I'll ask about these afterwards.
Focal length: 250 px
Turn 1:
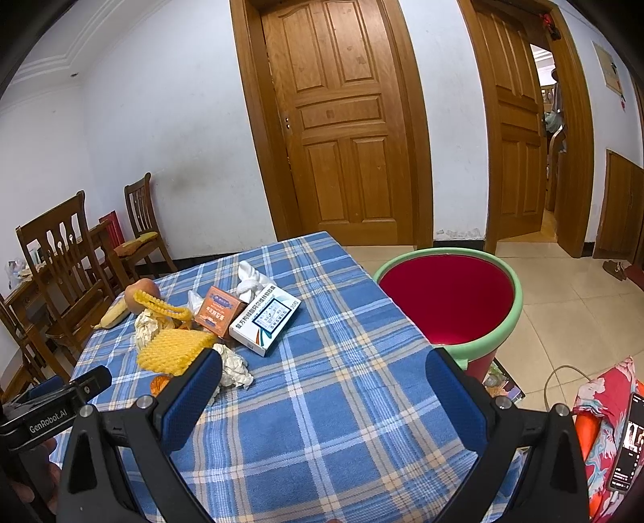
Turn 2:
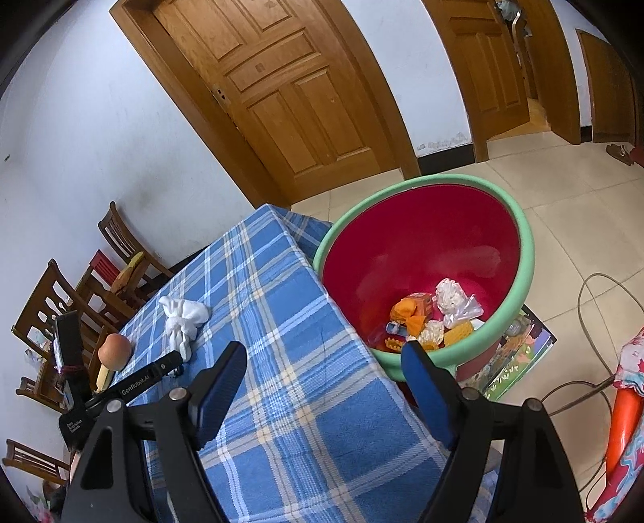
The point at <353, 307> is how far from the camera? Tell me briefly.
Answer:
It's 0.354 m away.
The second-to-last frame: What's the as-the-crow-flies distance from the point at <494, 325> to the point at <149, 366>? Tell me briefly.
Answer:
Close to 0.523 m.
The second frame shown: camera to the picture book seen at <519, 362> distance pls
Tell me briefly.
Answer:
About 0.306 m.
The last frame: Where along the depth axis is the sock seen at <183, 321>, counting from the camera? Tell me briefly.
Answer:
Roughly 0.263 m.
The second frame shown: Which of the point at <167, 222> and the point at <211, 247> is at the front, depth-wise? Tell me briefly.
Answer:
Going with the point at <211, 247>.
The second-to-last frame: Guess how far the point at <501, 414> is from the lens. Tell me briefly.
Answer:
Roughly 0.055 m from the viewpoint.
